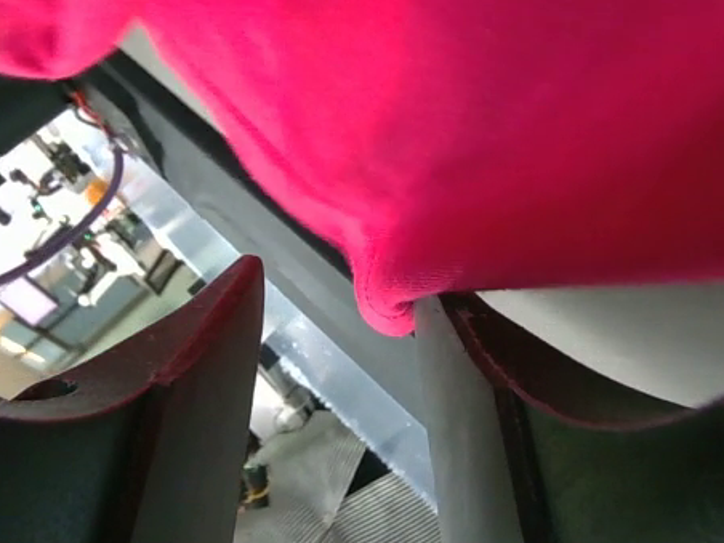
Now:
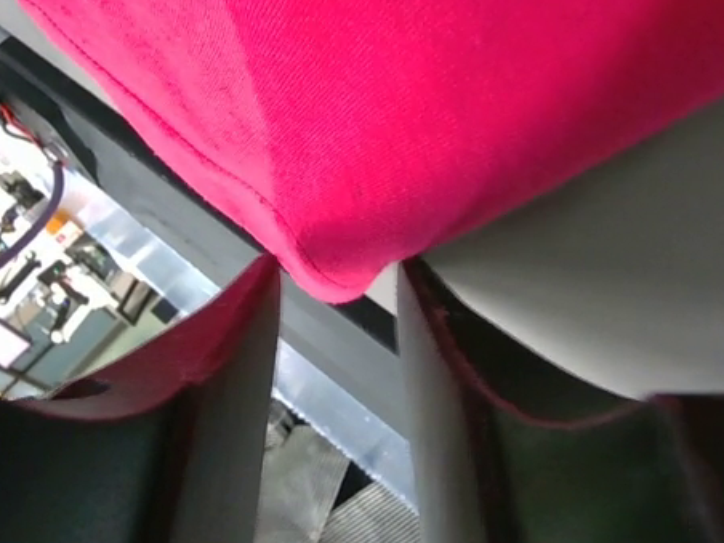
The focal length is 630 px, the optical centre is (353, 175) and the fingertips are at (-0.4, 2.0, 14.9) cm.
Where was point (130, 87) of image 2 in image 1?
[246, 115]
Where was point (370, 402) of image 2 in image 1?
[396, 392]
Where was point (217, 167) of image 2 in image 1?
[324, 199]
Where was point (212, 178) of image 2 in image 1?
[312, 206]
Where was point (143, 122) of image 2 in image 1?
[249, 146]
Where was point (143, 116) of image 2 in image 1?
[250, 141]
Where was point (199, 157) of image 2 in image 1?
[306, 189]
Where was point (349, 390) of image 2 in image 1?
[377, 378]
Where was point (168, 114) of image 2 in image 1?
[282, 146]
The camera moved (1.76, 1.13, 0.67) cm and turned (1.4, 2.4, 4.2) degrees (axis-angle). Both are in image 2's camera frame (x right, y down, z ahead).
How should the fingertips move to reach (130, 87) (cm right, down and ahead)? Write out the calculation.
Match in image 1: (246, 115)
Lens distortion: small
Corrected for the turn = (246, 115) rotated by (-1.4, -2.4, -4.2) degrees = (215, 139)
Disparity in x = 215 - 130 = 85 px
Pixels from centre = 215 - 353 = -138 px
Depth = (focal length * move right - pixels from centre * move ahead) / disparity = (630 * 1.76 - (-138) * 0.67) / 85 = (1108.8 - (-92.46)) / 85 = 1201.26 / 85 = 14.1 cm
Right of the camera = (x - centre x) * depth / focal length = (130 - 353) * 14.1 / 630 = -5.0 cm
Down from the camera = (y - centre y) * depth / focal length = (87 - 175) * 14.1 / 630 = -2.0 cm
Offset = (right, down, depth) - fingertips = (-5.0, -2.0, 14.1) - (-0.4, 2.0, 14.9) = (-4.6, -4.0, -0.8) cm
Would the fingertips close on that exact spot? no
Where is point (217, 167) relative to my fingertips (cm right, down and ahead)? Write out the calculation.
Match in image 1: (324, 199)
Lens distortion: small
Corrected for the turn = (324, 199) rotated by (-1.4, -2.4, -4.2) degrees = (300, 218)
Disparity in x = 300 - 217 = 83 px
Pixels from centre = 300 - 353 = -53 px
Depth = (focal length * move right - pixels from centre * move ahead) / disparity = (630 * 1.76 - (-53) * 0.67) / 83 = (1108.8 - (-35.51)) / 83 = 1144.31 / 83 = 13.8 cm
Right of the camera = (x - centre x) * depth / focal length = (217 - 353) * 13.8 / 630 = -3.0 cm
Down from the camera = (y - centre y) * depth / focal length = (167 - 175) * 13.8 / 630 = -0.2 cm
Offset = (right, down, depth) - fingertips = (-3.0, -0.2, 13.8) - (-0.4, 2.0, 14.9) = (-2.6, -2.2, -1.1) cm
Would the fingertips close on that exact spot? no
